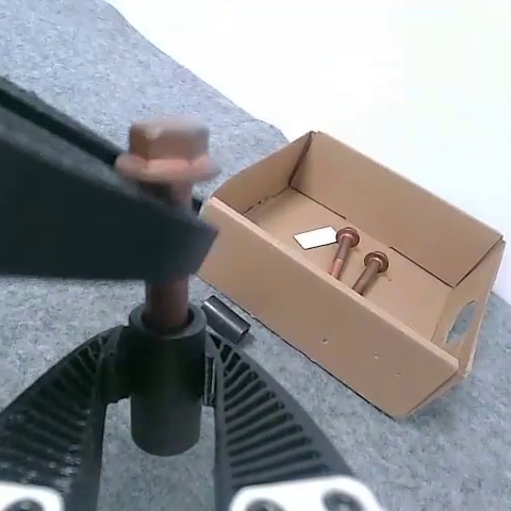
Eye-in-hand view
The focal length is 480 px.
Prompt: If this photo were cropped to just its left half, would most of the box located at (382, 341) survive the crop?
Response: no

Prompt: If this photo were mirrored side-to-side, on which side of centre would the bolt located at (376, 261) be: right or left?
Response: left

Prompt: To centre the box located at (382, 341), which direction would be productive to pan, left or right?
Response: right

